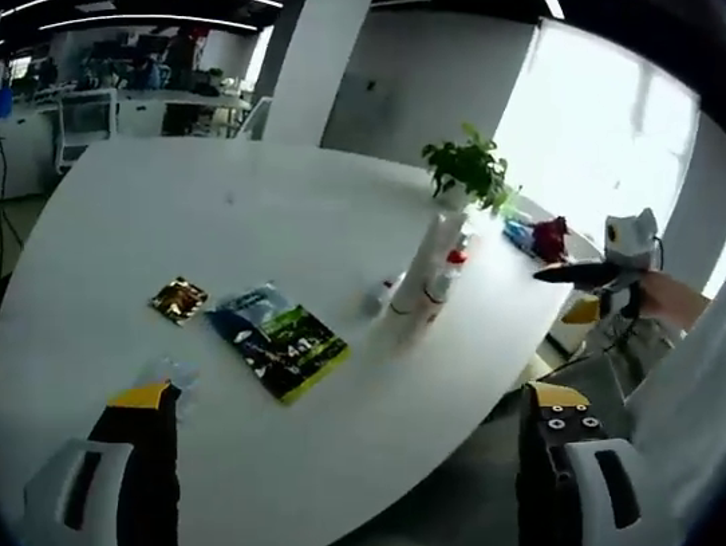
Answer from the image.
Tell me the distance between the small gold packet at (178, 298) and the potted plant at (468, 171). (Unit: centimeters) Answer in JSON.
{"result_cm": 104.5}

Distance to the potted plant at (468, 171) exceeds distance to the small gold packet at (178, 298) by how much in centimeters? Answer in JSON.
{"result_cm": 69.9}

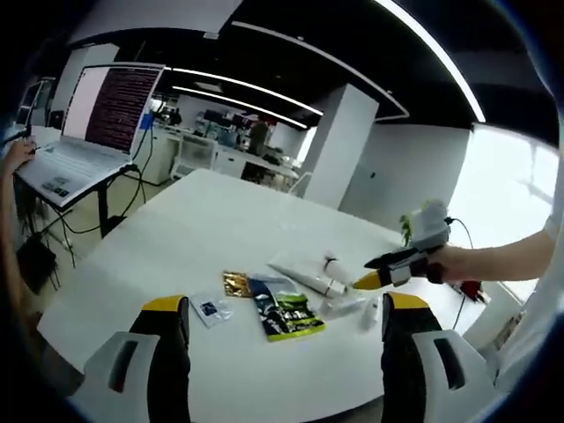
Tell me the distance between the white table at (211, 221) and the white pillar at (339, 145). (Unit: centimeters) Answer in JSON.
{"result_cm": 280.6}

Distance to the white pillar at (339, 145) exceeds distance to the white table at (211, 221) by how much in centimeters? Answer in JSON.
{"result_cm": 233.1}

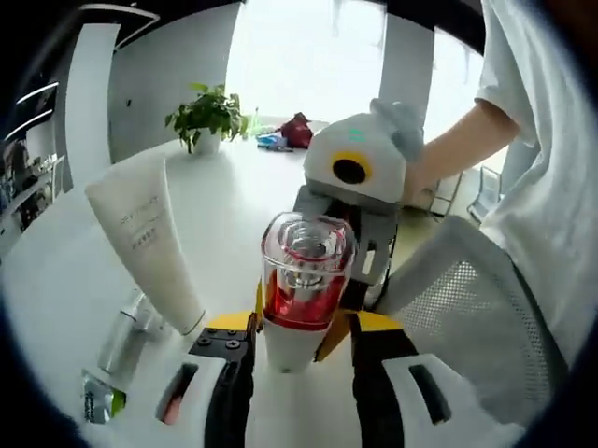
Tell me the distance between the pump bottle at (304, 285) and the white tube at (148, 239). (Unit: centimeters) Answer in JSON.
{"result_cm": 10.1}

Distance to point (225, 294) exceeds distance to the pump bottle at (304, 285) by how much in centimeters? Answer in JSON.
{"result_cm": 14.8}

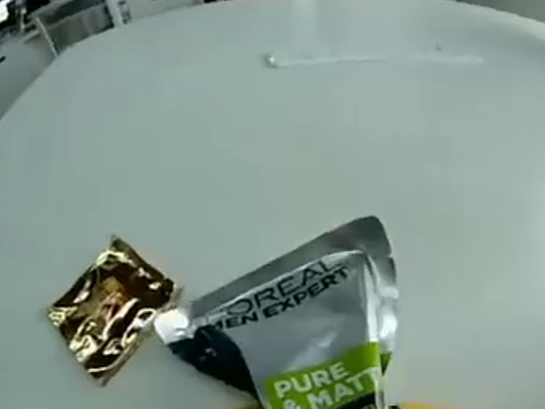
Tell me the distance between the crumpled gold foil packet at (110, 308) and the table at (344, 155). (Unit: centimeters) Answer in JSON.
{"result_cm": 17.2}

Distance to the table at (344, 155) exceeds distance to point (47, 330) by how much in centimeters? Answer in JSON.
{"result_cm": 7.7}

